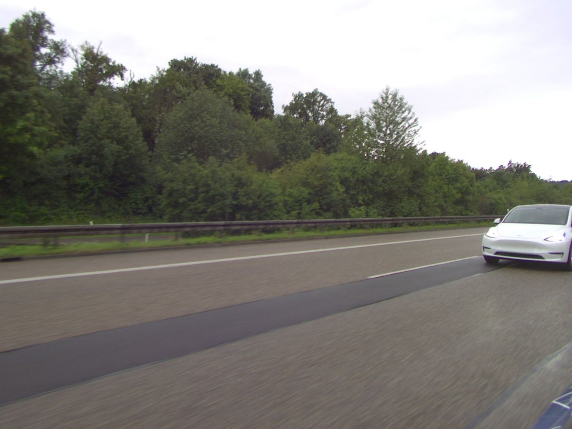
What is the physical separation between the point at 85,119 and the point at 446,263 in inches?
1154

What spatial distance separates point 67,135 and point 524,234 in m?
39.1

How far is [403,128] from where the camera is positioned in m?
29.7

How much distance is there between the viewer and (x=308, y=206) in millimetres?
22236

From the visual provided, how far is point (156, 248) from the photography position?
40.8 feet

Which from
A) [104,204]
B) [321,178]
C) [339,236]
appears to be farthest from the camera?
[104,204]

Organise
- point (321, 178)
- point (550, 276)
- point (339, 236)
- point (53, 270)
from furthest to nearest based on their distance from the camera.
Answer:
point (321, 178), point (339, 236), point (550, 276), point (53, 270)

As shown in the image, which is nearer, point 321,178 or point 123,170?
point 321,178

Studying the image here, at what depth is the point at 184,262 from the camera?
391 inches

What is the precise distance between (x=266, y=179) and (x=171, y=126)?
16.3 meters

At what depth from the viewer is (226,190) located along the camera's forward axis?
60.3 feet

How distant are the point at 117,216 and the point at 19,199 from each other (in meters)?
7.29

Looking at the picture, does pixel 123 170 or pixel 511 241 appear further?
pixel 123 170

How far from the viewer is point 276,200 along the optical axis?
21.4 meters

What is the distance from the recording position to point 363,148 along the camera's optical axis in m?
31.8

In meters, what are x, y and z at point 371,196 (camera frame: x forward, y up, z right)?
(28.83, 1.23, 5.94)

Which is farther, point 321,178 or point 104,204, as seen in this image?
point 104,204

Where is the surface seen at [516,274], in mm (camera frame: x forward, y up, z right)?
(9346, -1267, 5043)

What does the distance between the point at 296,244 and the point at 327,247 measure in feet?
4.13

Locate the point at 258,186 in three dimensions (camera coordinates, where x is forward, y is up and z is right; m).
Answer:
(20.98, 1.43, -1.48)

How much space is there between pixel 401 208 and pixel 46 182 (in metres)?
25.9

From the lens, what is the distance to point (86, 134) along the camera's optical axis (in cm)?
2977

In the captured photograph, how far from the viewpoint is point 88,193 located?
29.3 meters
